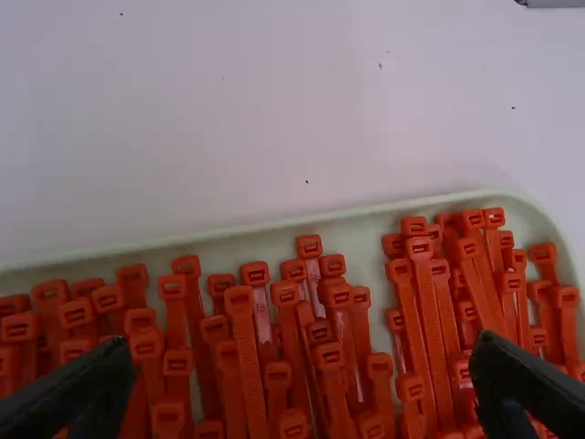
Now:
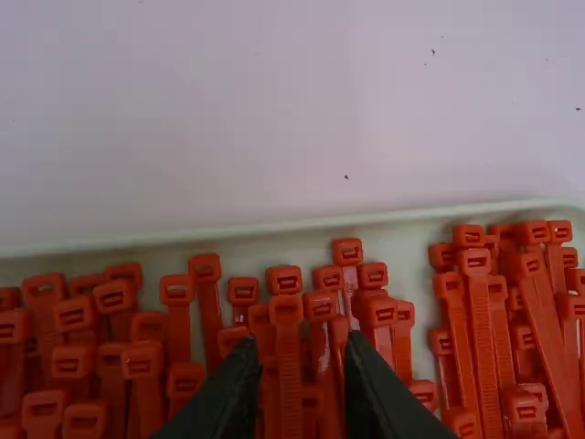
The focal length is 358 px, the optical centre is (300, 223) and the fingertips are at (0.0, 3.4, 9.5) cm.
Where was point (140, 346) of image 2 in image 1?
[144, 332]
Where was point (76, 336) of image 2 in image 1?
[79, 331]
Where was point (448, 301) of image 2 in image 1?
[398, 284]
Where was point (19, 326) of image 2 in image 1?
[31, 325]
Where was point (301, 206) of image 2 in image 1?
[269, 209]
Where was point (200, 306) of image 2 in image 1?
[186, 301]
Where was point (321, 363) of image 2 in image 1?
[290, 342]
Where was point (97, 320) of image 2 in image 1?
[96, 318]
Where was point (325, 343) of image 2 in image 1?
[293, 325]
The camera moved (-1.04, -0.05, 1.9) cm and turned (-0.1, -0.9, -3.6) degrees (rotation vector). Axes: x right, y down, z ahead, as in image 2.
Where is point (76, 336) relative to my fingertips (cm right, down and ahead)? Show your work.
Match in image 1: (79, 331)
Lens distortion: small
Corrected for the turn = (79, 331) rotated by (0.1, 0.9, 3.6) degrees = (81, 316)
Disparity in y = 316 − 336 = -20 px
Pixels from centre = 316 − 223 = 93 px
Depth = (focal length × move down − pixels from centre × move ahead) ÷ disparity = (358 × (-0.05) − 93 × 1.9) ÷ (-20) = (-17.9 − 176.7) ÷ (-20) = -194.6 ÷ (-20) = 9.7 cm
Right of the camera = (x − centre x) × depth ÷ focal length = (76 − 300) × 9.7 ÷ 358 = -6.1 cm
Down from the camera = (y − centre y) × depth ÷ focal length = (336 − 223) × 9.7 ÷ 358 = 3.1 cm
Offset = (right, down, depth) − fingertips = (-6.1, 3.1, 9.7) − (0.0, 3.4, 9.5) = (-6.1, -0.3, 0.2) cm
If I closed now, would that point be between the fingertips? no
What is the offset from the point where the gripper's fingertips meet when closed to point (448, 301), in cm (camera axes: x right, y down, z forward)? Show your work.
Match in image 1: (398, 284)
Lens distortion: small
Corrected for the turn = (398, 284) rotated by (0.1, 0.9, 3.6) degrees = (400, 290)
Disparity in x = 400 − 448 = -48 px
Pixels from centre = 400 − 300 = 100 px
Depth = (focal length × move right − pixels from centre × move ahead) ÷ disparity = (358 × (-1.04) − 100 × 1.9) ÷ (-48) = (-372.32 − 190) ÷ (-48) = -562.32 ÷ (-48) = 11.7 cm
Right of the camera = (x − centre x) × depth ÷ focal length = (448 − 300) × 11.7 ÷ 358 = 4.8 cm
Down from the camera = (y − centre y) × depth ÷ focal length = (301 − 223) × 11.7 ÷ 358 = 2.5 cm
Offset = (right, down, depth) − fingertips = (4.8, 2.5, 11.7) − (0.0, 3.4, 9.5) = (4.8, -0.9, 2.2) cm
If I closed now, would that point be between the fingertips? no
